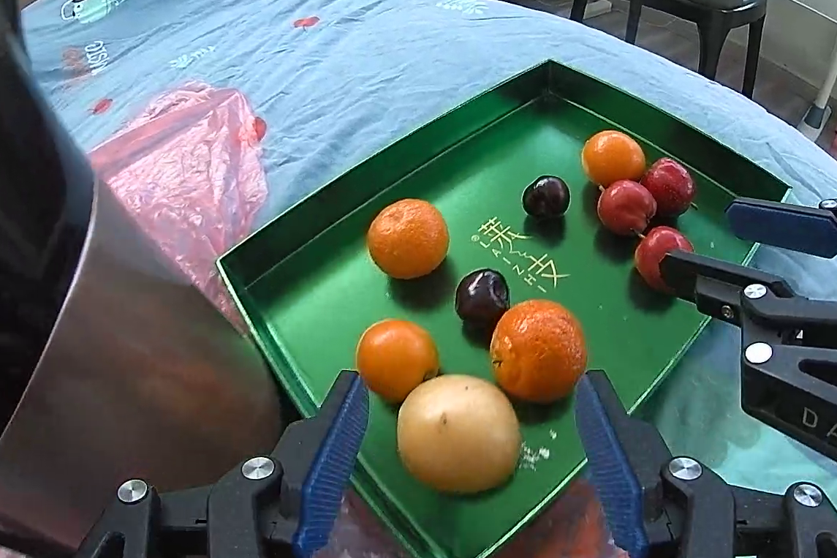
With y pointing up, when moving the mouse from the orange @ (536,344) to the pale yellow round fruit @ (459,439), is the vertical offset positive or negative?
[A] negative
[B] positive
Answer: A
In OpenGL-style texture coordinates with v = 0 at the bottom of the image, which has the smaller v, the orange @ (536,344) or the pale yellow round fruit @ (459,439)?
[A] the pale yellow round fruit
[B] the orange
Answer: A
